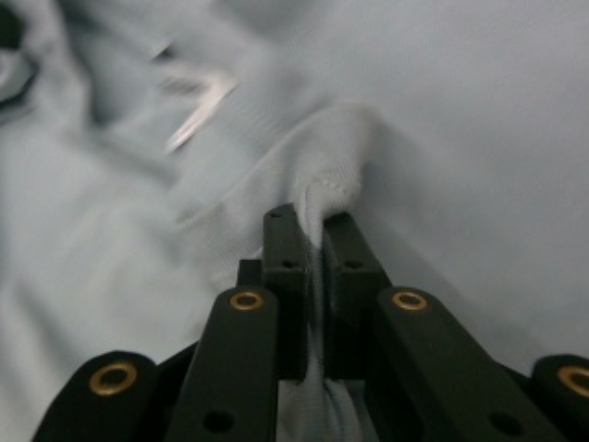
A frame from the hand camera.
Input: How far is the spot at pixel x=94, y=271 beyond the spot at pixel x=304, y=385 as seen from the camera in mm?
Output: The gap is 59 millimetres.
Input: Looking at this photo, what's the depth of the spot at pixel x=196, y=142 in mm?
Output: Its depth is about 149 millimetres.
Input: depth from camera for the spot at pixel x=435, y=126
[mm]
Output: Around 129 millimetres.
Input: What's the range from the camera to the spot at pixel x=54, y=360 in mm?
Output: 132 millimetres.
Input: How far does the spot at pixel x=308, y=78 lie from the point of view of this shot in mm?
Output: 152 millimetres.
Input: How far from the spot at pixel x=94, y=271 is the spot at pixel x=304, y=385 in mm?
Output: Approximately 98 millimetres.
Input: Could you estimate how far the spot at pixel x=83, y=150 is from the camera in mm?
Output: That's 163 millimetres.
